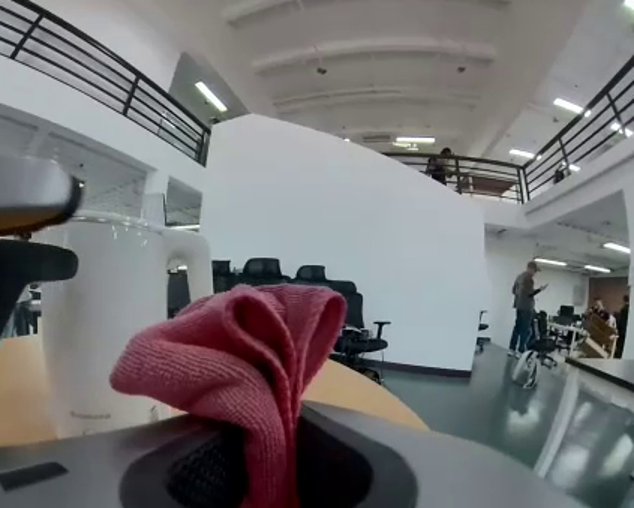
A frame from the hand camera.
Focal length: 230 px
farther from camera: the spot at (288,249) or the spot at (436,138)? the spot at (436,138)
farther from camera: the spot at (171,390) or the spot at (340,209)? the spot at (340,209)
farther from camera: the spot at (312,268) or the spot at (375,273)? the spot at (375,273)
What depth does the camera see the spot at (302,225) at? 3.13 m
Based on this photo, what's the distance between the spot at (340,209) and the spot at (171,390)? 3.11 m
